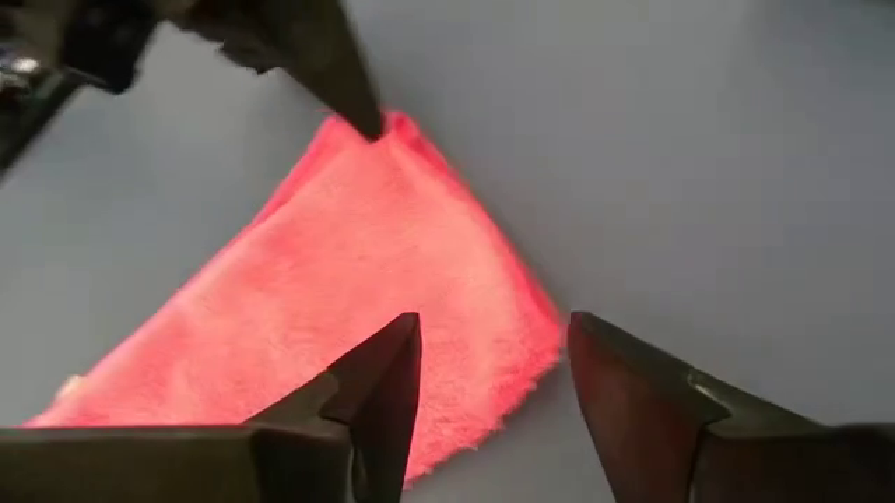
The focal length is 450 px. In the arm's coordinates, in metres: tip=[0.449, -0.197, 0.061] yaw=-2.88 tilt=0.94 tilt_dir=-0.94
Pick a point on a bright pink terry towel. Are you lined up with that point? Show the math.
Bright pink terry towel: pixel (371, 243)
Spot straight below the gripper: (548, 376)
Offset right in the image ~ -0.069 m
Offset up in the image ~ 0.062 m
Image right, in the arm's axes = (cos(yaw), sin(yaw)) = (cos(-2.88), sin(-2.88)) = (-0.966, -0.259)
Image up, in the arm's axes = (-sin(yaw), cos(yaw)) = (0.259, -0.966)
Move = offset right * image right + offset up * image up = -0.069 * (-0.966, -0.259) + 0.062 * (0.259, -0.966) = (0.083, -0.042) m
Goal = tip + move = (0.449, -0.197) + (0.083, -0.042) = (0.532, -0.239) m
Length of the move = sqrt(0.083**2 + (-0.042)**2) = 0.093 m
Lined up (within 0.02 m)? 0.093 >= 0.02, so no
